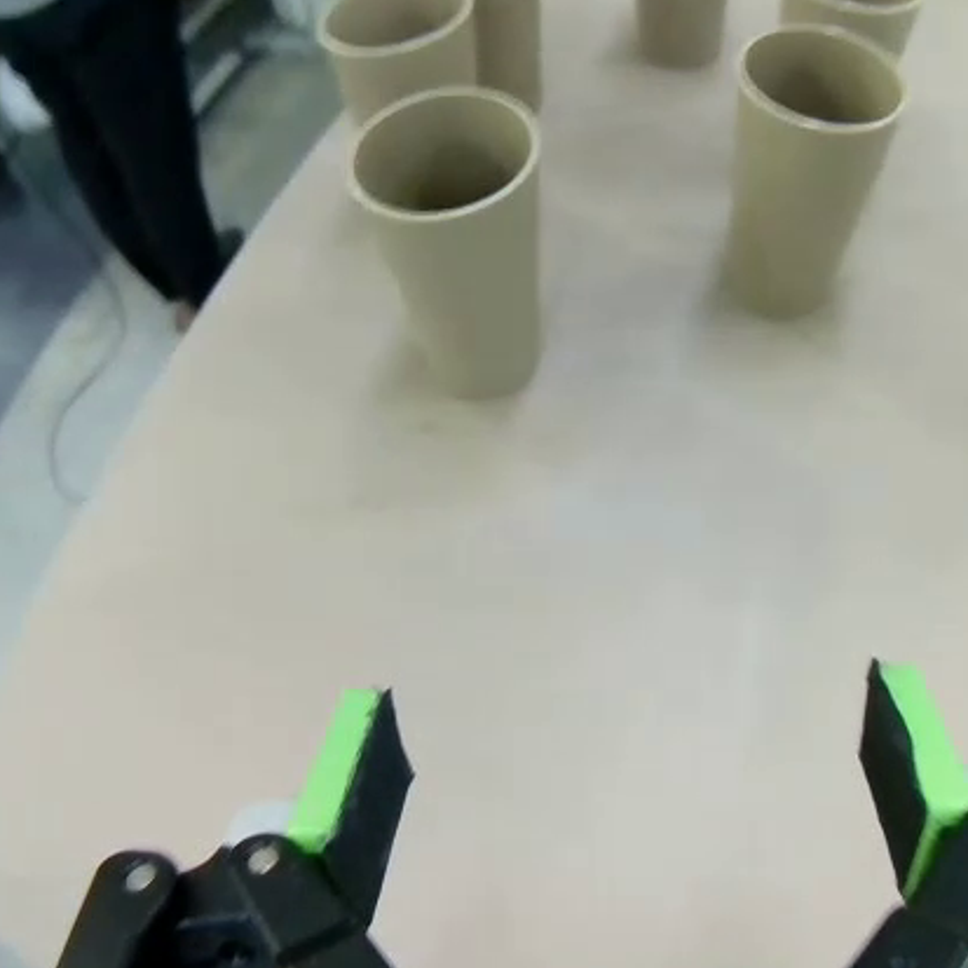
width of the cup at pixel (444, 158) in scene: 3.0 inches
